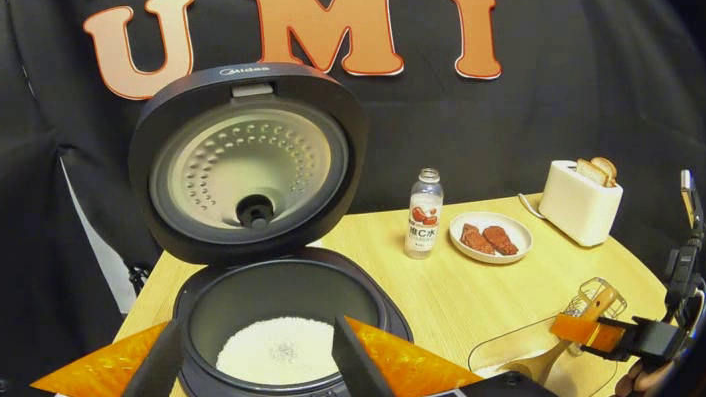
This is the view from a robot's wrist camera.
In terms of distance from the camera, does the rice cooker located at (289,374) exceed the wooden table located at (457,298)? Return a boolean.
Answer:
False
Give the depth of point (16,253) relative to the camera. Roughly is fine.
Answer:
~439mm.
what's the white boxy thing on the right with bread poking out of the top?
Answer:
it's a toaster.
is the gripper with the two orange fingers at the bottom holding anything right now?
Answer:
no, nothing
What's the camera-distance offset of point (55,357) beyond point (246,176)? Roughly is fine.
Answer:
~199mm.
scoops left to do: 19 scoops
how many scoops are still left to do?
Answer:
there are 19 scoops left to do.
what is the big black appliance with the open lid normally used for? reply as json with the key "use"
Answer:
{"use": "cooking rice"}
